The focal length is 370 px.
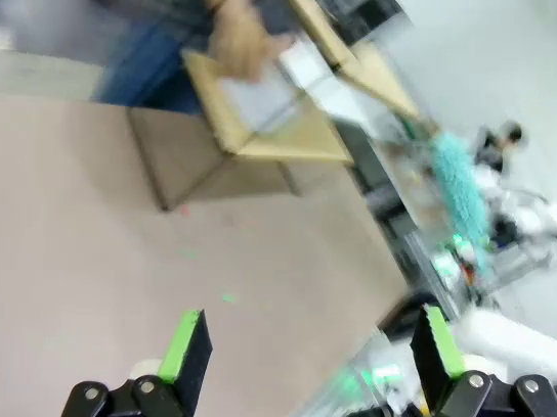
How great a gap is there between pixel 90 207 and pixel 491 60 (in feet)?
11.834

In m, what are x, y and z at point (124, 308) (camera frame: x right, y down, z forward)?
(-0.199, 0.128, 0.438)

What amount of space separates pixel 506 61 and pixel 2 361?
3.829 meters

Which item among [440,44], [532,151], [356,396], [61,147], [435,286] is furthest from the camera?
[440,44]

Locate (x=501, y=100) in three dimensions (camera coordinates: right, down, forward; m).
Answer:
(2.069, -1.013, 2.924)

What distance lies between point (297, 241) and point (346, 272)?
0.178 m

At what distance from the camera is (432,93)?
327.2 cm

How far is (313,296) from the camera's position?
74.6 centimetres

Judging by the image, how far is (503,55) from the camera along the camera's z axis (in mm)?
2830

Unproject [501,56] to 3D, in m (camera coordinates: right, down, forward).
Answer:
(2.087, -1.440, 2.847)

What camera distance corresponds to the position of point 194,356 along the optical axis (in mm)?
116

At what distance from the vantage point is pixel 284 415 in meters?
0.528

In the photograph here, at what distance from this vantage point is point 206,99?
0.505m

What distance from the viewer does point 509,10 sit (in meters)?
2.699

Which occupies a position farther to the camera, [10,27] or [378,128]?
[378,128]

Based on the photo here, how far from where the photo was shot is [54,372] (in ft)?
1.078

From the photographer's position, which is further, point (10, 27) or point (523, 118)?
point (523, 118)

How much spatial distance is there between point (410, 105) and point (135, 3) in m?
2.359

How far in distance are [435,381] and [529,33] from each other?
3834 millimetres

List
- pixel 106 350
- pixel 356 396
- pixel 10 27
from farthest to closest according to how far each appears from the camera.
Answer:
pixel 10 27
pixel 356 396
pixel 106 350

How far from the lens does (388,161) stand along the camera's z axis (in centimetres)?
195.6

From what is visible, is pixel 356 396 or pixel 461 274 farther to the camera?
pixel 461 274

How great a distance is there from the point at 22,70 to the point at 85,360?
1.582 m
